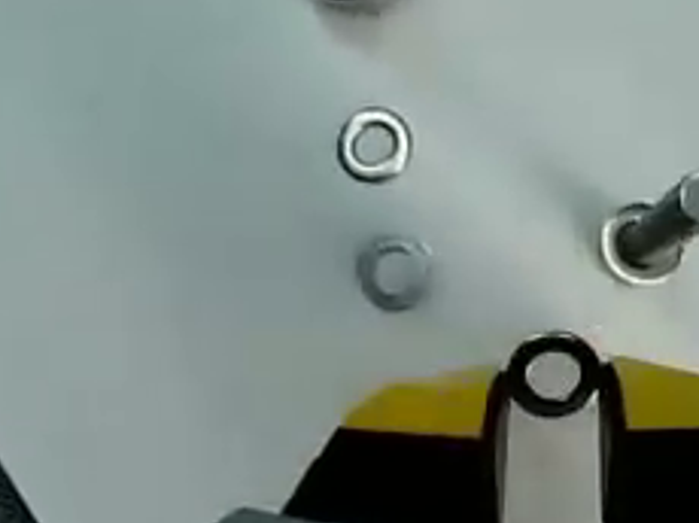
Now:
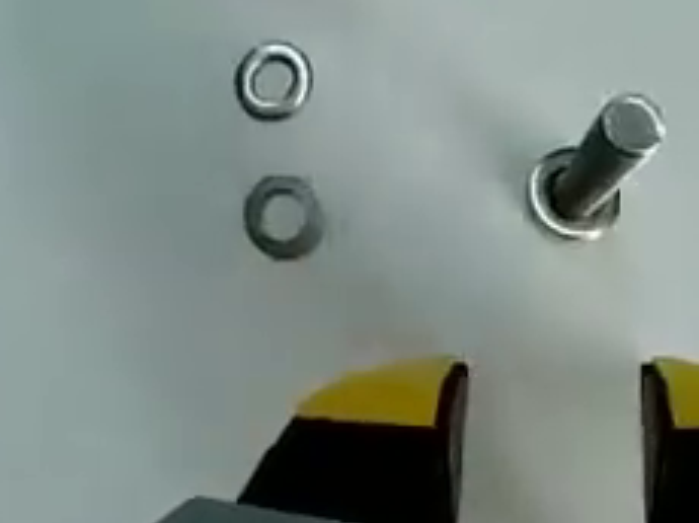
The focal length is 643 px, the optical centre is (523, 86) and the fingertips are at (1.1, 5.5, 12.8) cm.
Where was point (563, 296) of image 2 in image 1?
[641, 333]
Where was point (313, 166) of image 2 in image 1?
[415, 224]
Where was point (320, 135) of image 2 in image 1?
[419, 195]
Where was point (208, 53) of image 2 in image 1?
[303, 121]
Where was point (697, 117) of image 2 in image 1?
out of view
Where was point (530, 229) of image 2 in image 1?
[604, 278]
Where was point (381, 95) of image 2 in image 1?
[473, 153]
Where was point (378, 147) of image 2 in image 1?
[471, 205]
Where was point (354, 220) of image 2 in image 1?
[453, 273]
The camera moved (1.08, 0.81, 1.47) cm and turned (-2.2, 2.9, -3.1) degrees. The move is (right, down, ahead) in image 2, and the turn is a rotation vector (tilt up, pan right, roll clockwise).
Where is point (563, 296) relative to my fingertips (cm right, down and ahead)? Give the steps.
In image 1: (641, 333)
Lens distortion: too large to triangulate
Estimated depth ≈ 13.5 cm
Right of the camera ≈ 0.9 cm
Down from the camera ≈ 4.6 cm
Offset = (right, down, depth) - fingertips = (0.9, 4.6, 13.5) - (1.1, 5.5, 12.8) = (-0.2, -0.9, 0.7) cm
Between the fingers? maybe
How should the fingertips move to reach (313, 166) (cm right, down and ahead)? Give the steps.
In image 1: (415, 224)
Lens distortion: too large to triangulate
Estimated depth ≈ 14.0 cm
Right of the camera ≈ -4.8 cm
Down from the camera ≈ 1.8 cm
Offset = (right, down, depth) - fingertips = (-4.8, 1.8, 14.0) - (1.1, 5.5, 12.8) = (-5.9, -3.7, 1.2) cm
Between the fingers? no
